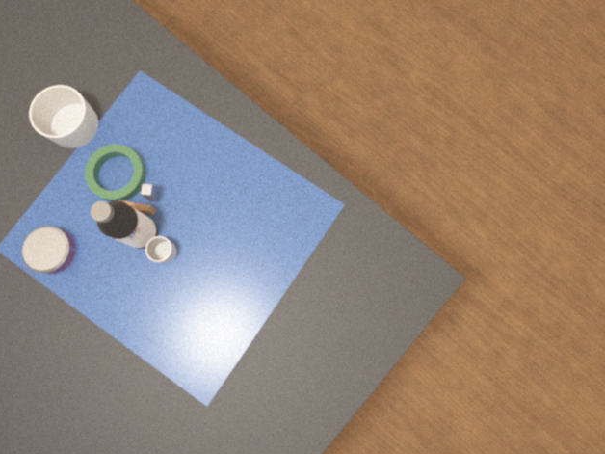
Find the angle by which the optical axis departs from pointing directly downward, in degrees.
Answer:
11
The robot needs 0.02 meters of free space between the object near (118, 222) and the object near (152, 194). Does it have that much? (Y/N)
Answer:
Y
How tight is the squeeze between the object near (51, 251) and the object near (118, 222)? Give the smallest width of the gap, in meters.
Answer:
0.09
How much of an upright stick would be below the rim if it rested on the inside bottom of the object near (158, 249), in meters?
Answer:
0.04
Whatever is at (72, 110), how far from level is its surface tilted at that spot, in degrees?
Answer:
1
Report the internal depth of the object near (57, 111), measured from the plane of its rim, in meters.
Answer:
0.06
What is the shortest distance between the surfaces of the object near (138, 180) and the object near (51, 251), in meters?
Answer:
0.09
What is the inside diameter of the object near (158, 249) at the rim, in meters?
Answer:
0.04
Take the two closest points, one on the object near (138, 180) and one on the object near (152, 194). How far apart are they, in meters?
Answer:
0.02
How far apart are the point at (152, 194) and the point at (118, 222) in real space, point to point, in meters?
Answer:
0.13
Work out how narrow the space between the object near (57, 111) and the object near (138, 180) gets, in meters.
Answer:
0.04
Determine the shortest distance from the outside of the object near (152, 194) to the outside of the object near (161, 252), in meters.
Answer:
0.07
